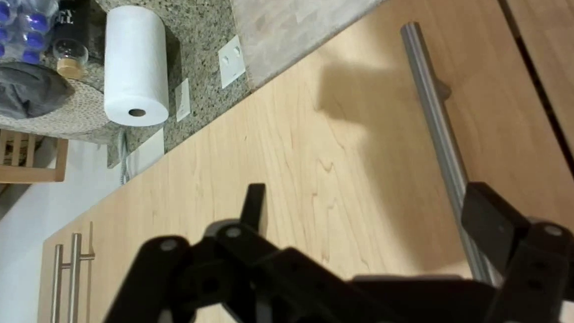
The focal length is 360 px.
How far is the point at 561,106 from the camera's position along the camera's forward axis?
0.17 meters

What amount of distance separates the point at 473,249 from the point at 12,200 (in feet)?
10.78

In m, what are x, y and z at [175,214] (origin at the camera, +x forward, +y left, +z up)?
(0.430, 0.129, -0.062)

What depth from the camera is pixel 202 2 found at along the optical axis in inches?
40.17

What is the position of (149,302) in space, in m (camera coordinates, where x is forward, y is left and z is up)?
(0.086, 0.032, -0.033)

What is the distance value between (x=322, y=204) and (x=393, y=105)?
0.09 m

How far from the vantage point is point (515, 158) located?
18.2 cm

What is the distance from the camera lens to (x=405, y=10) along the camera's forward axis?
0.24m

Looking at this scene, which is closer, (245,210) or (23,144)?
(245,210)

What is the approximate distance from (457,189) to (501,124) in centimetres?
4.6

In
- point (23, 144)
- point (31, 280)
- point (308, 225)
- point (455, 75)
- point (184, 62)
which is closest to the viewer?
point (455, 75)

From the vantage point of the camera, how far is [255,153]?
1.114ft

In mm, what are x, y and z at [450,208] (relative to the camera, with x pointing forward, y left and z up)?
(203, -92, -27)

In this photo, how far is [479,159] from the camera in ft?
0.64

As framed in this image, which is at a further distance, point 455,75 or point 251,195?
point 455,75

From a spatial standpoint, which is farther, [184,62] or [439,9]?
[184,62]

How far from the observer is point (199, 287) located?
0.371ft

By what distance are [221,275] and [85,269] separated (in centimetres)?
60.9

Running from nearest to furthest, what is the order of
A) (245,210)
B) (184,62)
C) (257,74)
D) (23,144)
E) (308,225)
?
(245,210), (308,225), (257,74), (184,62), (23,144)

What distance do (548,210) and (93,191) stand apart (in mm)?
1670

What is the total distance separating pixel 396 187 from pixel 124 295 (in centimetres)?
17.9

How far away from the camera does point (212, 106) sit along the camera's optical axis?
0.97 meters

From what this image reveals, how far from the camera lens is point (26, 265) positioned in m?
2.20
